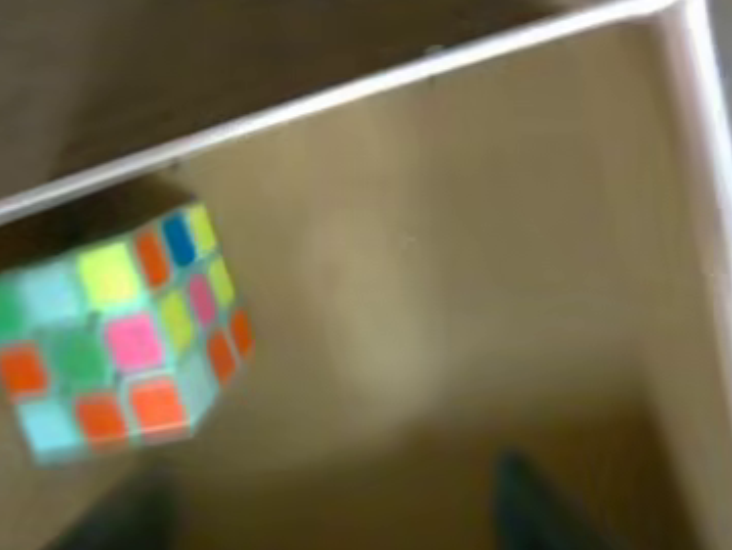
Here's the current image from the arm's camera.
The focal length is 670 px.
> hmm, the colourful puzzle cube @ (x=113, y=330)... left of my hand or right?
Left
